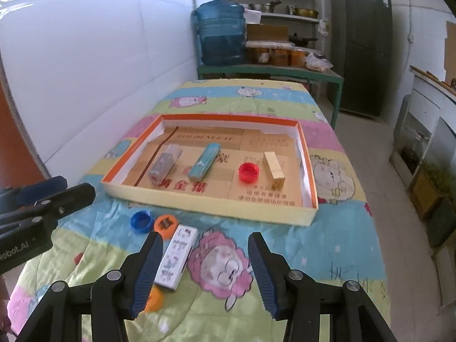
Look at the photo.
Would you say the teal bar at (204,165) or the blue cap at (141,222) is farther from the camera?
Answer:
teal bar
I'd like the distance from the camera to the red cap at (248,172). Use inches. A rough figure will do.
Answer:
12
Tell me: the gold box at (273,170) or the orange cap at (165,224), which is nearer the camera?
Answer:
orange cap
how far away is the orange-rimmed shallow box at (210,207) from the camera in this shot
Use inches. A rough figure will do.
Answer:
9
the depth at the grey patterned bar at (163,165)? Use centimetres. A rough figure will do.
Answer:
30
